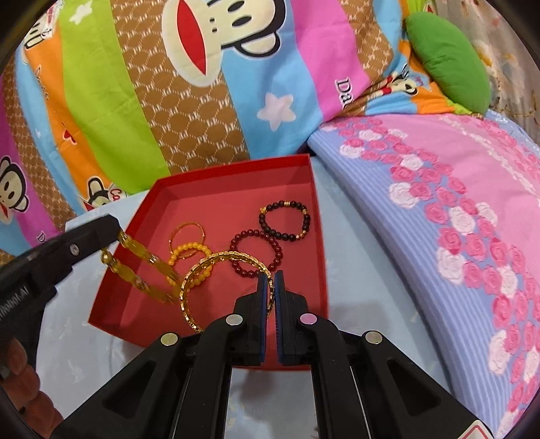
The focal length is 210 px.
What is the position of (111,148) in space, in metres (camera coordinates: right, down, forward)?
(-0.284, -0.141, 0.272)

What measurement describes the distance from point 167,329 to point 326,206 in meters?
0.23

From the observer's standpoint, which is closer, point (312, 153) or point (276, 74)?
point (276, 74)

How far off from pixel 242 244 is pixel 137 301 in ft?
0.51

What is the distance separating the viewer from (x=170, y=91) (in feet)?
0.77

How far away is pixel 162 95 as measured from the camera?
0.24 meters

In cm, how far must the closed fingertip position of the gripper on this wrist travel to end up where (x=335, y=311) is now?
8.0

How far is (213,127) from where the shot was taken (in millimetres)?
280

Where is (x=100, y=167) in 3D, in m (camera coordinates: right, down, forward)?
(-0.345, -0.120, 0.304)

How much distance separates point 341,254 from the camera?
0.21m

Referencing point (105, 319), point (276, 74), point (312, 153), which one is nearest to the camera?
point (105, 319)

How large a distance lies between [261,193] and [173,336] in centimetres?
24.7

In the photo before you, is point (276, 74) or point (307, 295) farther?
point (276, 74)

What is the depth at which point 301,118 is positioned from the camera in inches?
11.75

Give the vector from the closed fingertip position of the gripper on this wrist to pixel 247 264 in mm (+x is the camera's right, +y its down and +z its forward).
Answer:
(-26, 4, 92)

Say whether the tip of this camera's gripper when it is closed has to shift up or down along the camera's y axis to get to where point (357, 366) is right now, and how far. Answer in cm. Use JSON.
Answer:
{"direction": "down", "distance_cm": 1.7}

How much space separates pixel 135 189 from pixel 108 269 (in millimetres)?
209

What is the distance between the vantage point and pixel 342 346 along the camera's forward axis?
61 mm

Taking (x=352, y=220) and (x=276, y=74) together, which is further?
(x=276, y=74)

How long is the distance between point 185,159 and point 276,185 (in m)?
0.16

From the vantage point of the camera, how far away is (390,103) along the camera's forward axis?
319mm

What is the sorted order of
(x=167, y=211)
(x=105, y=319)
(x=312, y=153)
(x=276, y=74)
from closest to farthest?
(x=105, y=319) < (x=276, y=74) < (x=167, y=211) < (x=312, y=153)

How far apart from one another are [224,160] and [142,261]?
0.20m

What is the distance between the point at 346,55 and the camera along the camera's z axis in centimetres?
25.8

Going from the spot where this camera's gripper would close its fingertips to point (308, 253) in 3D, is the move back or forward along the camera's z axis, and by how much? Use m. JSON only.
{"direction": "forward", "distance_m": 0.086}

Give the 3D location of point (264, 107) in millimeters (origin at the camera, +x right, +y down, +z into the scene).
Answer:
(-10, -178, 275)

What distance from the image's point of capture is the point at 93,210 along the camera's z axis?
33.8 cm
